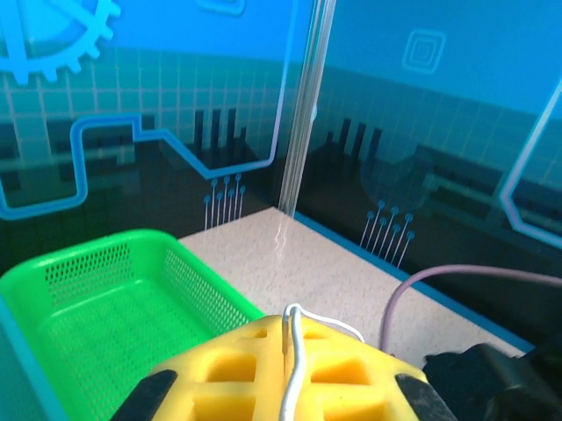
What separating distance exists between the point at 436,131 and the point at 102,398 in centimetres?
73.6

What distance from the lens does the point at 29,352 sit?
14.57 inches

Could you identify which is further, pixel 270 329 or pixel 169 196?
pixel 169 196

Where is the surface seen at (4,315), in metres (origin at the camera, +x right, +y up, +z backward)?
(-0.329, -0.126, -0.404)

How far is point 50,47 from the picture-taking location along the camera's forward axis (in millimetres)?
474

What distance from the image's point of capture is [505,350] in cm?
63.5

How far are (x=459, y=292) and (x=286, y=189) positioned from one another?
51.3 cm

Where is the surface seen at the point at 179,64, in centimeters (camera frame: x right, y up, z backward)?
(-18.5, 26.6, -62.1)

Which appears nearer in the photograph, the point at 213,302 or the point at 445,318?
the point at 213,302

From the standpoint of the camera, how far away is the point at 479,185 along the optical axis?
2.200ft

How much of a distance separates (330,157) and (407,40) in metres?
0.319

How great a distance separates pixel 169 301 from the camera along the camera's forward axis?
0.606 meters

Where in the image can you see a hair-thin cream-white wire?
(298, 352)

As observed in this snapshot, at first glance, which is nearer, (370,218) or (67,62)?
(67,62)

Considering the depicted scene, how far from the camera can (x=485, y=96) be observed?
24.70 inches

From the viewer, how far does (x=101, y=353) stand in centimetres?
49.8

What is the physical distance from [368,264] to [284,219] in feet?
0.860

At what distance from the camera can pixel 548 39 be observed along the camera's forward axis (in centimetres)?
54.8
